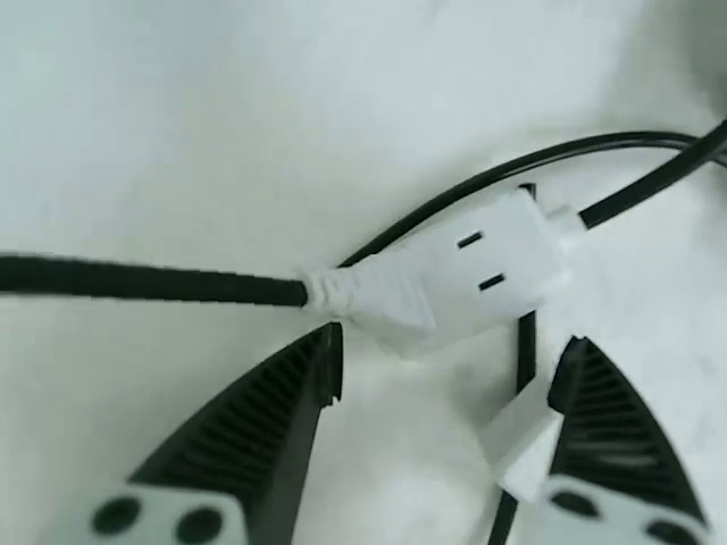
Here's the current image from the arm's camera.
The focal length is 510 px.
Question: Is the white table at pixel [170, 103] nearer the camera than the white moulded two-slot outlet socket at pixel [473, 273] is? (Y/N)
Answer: N

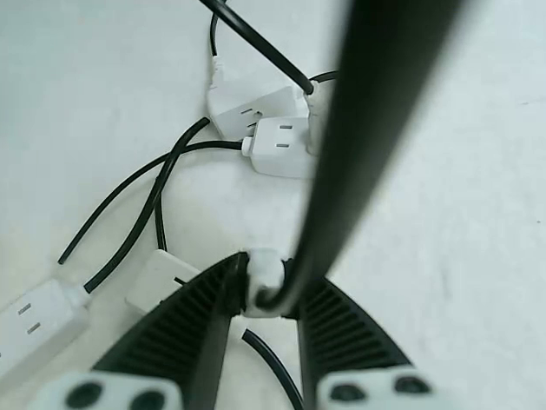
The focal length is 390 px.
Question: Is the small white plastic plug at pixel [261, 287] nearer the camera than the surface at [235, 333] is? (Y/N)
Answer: Y

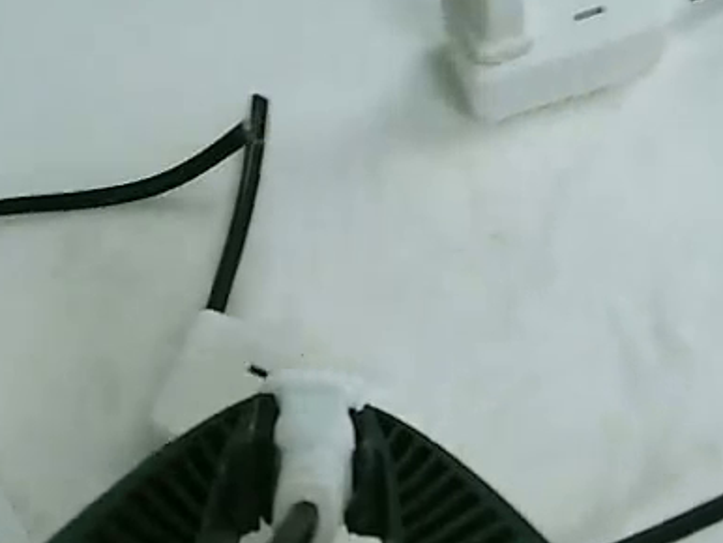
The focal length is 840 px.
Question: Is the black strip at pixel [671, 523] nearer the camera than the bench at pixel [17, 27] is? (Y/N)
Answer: Y

